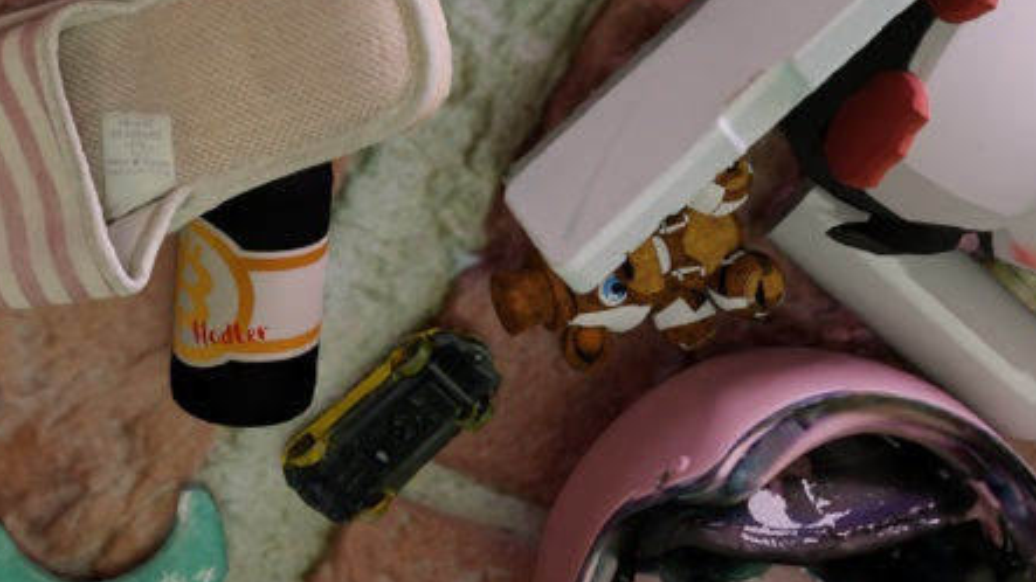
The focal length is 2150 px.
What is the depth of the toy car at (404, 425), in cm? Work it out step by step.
Edges: (303, 502), (486, 344)
Physical size: about 10.3 cm
Apparent size = sqrt((486 - 303)^2 + (502 - 344)^2) = 242 px
Distance = focal length * physical size / apparent size = 2150 * 10.3 / 242 = 91.5 cm
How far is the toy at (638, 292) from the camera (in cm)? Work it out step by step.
Edges: (492, 300), (755, 180)
Physical size: about 12.1 cm
Apparent size = sqrt((755 - 492)^2 + (300 - 180)^2) = 289 px
Distance = focal length * physical size / apparent size = 2150 * 12.1 / 289 = 90.0 cm
